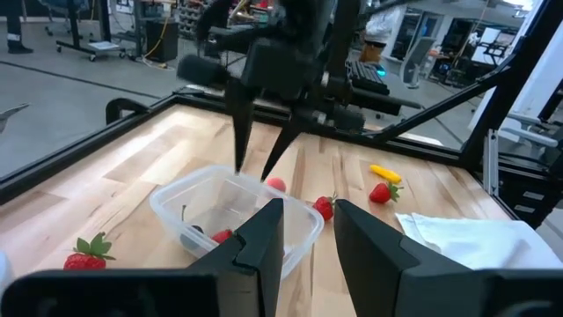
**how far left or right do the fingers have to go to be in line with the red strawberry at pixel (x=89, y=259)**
19.7 cm to the left or so.

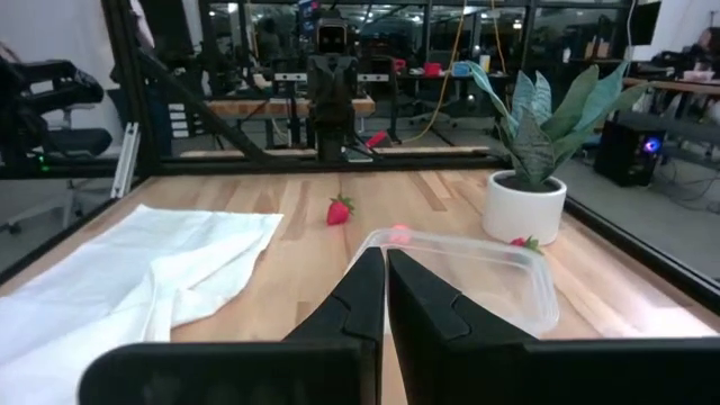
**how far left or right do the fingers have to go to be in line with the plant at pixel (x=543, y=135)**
20.4 cm to the right or so.

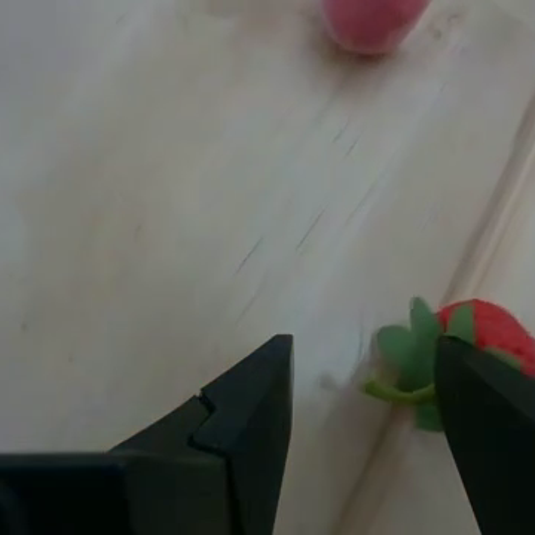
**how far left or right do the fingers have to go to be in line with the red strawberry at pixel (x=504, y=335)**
3.3 cm to the right or so.

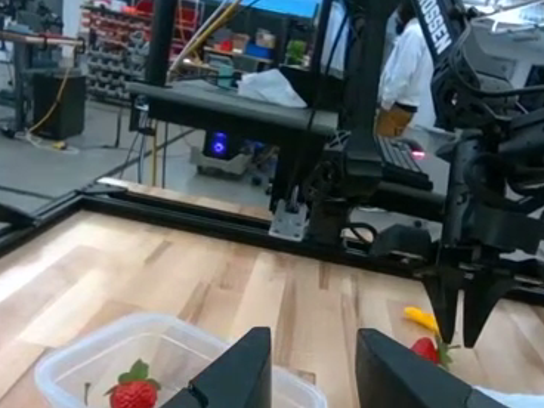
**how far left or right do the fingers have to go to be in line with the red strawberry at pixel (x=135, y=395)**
10.6 cm to the left or so.

